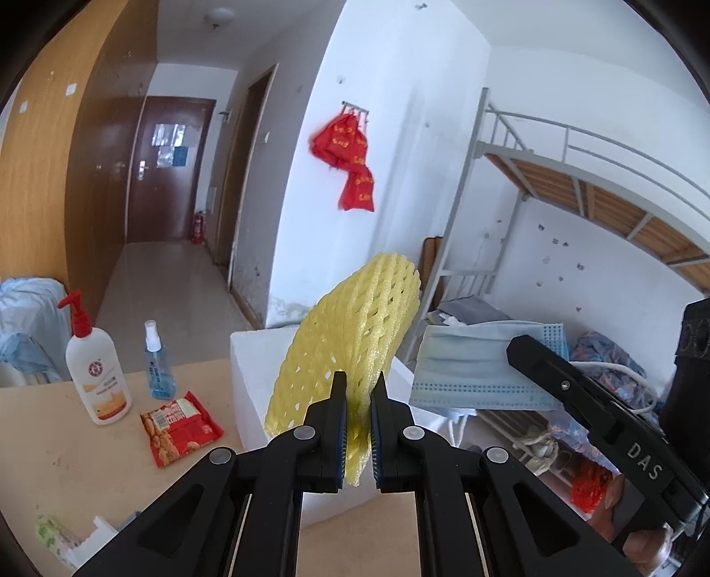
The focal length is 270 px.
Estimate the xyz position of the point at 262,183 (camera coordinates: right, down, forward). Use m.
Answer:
(-0.626, -0.839, 1.608)

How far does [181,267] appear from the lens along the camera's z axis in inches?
96.36

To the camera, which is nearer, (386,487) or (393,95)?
(386,487)

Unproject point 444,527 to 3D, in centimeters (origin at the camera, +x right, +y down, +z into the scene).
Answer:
(1.8, 4.6, 4.2)

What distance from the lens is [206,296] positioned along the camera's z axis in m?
2.085

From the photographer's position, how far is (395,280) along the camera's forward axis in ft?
0.399

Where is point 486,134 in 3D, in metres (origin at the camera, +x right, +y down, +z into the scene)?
(1.080, -1.456, 1.754)

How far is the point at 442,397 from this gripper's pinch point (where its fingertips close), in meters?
0.056

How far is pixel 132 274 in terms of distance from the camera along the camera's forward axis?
2048 mm

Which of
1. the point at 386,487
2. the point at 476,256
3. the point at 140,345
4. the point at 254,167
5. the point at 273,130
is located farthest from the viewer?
the point at 476,256

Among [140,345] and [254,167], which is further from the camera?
[254,167]

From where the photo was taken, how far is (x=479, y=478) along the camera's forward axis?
6.1 centimetres

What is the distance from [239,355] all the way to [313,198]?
1428 mm

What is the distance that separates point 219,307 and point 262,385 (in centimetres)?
205.4

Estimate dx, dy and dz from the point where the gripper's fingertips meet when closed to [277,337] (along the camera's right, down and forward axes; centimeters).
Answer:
(-8.8, -0.3, 16.5)

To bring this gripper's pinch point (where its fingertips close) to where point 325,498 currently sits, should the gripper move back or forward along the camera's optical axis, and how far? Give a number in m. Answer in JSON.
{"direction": "forward", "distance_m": 0.073}

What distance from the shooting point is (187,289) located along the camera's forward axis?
2.114 meters

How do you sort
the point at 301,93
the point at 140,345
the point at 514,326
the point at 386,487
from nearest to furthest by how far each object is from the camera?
the point at 386,487
the point at 514,326
the point at 301,93
the point at 140,345

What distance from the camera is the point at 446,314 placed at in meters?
1.581

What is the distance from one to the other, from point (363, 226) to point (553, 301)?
5.149 feet

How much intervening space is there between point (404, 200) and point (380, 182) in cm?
29.2

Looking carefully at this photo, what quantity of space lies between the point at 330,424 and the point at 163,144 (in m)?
4.016

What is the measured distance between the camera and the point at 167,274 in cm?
225.5

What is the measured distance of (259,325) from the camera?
178.6 centimetres

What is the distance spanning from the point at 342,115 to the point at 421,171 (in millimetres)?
842

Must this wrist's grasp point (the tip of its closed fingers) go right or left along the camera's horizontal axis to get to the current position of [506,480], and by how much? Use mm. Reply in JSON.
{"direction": "right", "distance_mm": 39}

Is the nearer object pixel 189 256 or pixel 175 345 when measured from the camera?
pixel 175 345
